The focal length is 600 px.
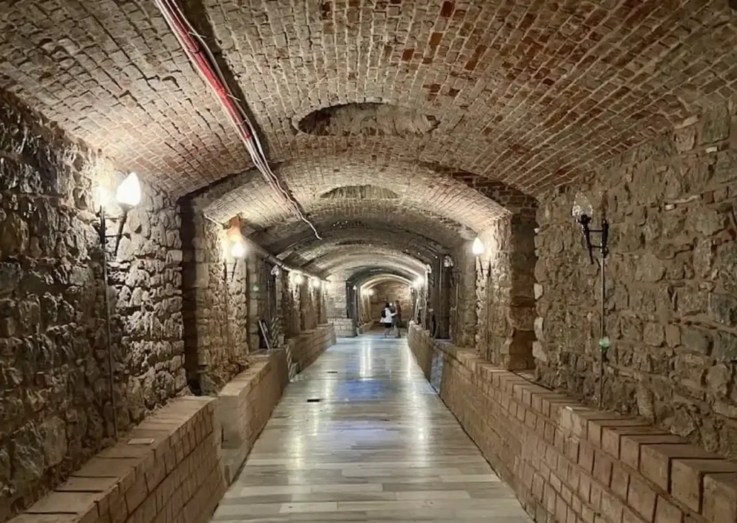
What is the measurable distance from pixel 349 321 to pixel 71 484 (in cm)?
1936

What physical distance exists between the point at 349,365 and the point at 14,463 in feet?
37.2

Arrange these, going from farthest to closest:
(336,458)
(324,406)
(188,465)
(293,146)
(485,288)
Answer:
(324,406)
(485,288)
(336,458)
(293,146)
(188,465)

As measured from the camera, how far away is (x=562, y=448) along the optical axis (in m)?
3.73

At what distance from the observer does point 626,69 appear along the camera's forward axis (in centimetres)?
256

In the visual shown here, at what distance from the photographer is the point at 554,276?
470cm

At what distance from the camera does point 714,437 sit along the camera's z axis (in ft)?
8.40

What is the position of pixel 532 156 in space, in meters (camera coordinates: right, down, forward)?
(1.14, -0.73, 4.14)

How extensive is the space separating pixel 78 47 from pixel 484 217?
4.87 m

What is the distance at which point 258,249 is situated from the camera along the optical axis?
8562 mm

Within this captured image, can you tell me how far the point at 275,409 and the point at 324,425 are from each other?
48.9 inches

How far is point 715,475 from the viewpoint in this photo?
2.25 metres

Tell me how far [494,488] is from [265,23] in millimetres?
4073

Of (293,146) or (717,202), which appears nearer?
(717,202)

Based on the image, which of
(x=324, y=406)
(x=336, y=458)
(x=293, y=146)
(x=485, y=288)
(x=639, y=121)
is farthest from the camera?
(x=324, y=406)

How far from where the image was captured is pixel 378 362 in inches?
550

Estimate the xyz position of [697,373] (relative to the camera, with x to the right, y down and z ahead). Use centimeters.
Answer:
(148, 51, 270)

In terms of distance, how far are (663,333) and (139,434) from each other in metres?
2.90

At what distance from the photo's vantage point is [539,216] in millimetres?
5129

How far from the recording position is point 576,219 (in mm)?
4000

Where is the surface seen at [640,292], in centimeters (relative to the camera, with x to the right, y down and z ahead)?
(149, 17, 328)

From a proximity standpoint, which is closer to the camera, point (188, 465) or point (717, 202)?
point (717, 202)

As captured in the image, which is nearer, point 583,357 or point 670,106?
point 670,106
